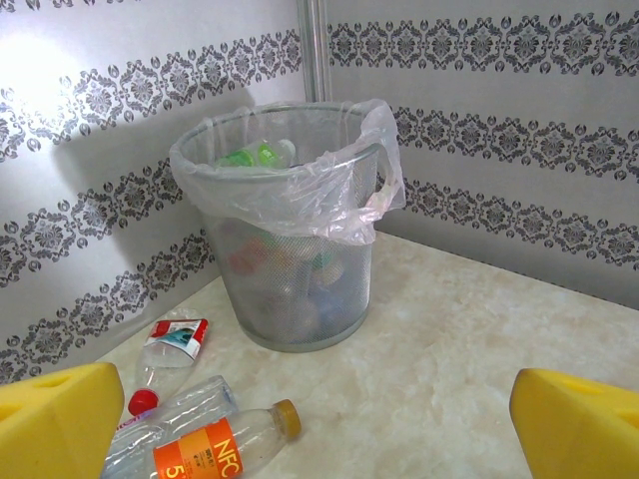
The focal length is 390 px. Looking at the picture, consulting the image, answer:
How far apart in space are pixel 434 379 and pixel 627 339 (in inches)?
10.59

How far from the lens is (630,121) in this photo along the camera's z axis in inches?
19.55

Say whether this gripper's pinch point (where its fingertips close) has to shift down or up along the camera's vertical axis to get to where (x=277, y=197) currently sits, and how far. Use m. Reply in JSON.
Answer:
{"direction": "up", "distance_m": 0.079}

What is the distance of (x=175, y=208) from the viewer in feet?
2.00

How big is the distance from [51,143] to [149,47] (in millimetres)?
177

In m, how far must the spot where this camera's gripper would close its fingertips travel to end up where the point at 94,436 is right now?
0.05

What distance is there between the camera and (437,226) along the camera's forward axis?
0.76 m

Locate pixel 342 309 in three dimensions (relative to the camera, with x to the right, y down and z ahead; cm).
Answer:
(4.1, 9.2, 54.0)

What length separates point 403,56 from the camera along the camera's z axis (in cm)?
64.1

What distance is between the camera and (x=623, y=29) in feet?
1.51

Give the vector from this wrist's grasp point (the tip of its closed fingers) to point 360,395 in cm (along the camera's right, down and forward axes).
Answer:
(5.9, 15.5, 39.1)

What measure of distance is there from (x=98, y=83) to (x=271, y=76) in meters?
0.30

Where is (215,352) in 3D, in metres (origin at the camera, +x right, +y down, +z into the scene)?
(-0.141, 0.159, 0.566)

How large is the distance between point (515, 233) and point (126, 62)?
643 mm

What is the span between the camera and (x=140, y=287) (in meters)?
0.60

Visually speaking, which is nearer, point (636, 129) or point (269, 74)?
point (636, 129)

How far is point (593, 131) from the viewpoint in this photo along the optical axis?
52.7cm

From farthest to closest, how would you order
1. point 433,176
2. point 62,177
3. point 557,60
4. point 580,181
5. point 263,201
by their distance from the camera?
1. point 433,176
2. point 580,181
3. point 557,60
4. point 62,177
5. point 263,201

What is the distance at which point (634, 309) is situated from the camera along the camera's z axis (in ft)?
1.83

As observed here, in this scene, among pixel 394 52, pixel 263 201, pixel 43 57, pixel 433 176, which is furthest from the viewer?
pixel 433 176

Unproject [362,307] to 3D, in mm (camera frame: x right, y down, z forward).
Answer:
(74, 96, 580)

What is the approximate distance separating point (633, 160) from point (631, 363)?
0.26 m

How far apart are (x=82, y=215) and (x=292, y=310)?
0.982 feet

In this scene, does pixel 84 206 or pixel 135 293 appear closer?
pixel 84 206

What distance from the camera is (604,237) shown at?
0.58 m

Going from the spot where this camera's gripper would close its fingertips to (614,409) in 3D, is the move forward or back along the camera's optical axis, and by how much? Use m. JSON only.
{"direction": "back", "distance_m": 0.024}
